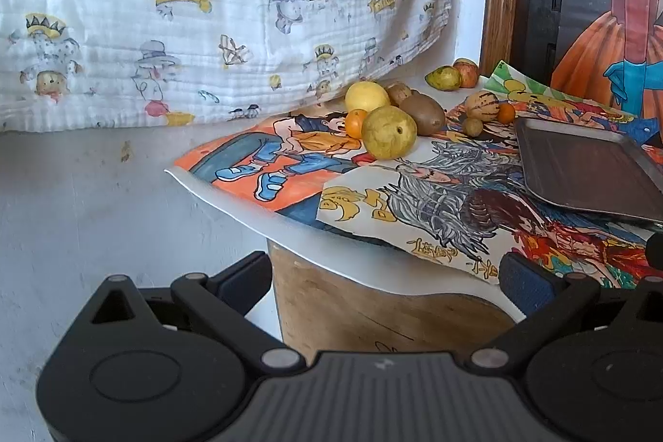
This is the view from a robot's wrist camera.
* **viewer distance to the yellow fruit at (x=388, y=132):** 32.9 centimetres
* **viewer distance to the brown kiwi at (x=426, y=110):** 42.0 centimetres
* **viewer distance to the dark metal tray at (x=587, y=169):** 37.6 centimetres
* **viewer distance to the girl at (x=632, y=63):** 80.7 centimetres
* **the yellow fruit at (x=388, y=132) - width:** 5.2 centimetres
